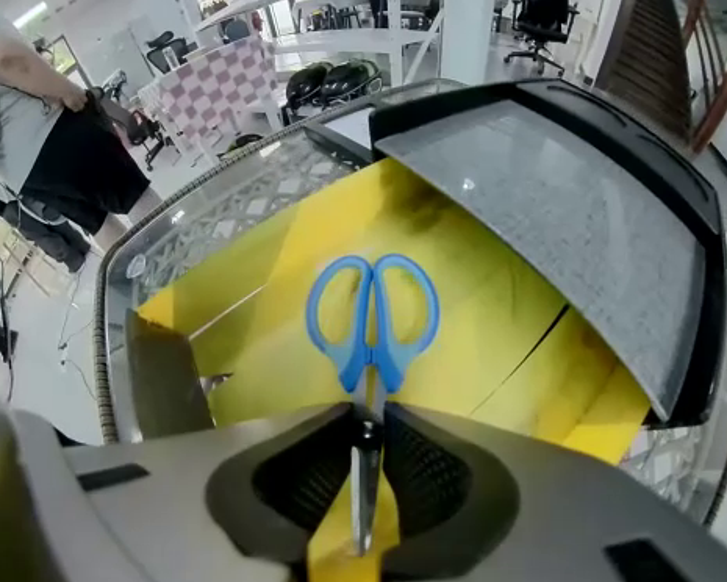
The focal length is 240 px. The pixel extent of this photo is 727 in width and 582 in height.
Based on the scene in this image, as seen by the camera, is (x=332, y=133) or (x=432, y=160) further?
(x=332, y=133)

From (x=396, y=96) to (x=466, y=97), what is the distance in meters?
0.244

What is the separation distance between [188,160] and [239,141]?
83.0 cm

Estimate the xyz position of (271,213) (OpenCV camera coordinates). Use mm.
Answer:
(-94, -78, 226)

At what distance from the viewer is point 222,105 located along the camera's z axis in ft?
3.371

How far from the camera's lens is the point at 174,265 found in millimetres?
210

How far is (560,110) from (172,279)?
0.369 m

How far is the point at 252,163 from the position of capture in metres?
0.261

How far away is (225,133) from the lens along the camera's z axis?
1848 millimetres

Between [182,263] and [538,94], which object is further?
[182,263]

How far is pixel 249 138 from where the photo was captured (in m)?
1.422

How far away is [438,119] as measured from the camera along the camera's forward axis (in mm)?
131

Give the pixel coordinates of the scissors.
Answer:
(371, 313)

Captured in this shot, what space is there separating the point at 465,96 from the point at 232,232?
0.236m

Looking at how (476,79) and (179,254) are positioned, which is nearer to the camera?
(179,254)

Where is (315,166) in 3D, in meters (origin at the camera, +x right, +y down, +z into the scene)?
(-0.056, -0.142, 0.250)

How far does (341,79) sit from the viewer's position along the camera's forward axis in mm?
1243

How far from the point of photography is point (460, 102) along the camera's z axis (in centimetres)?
13.0
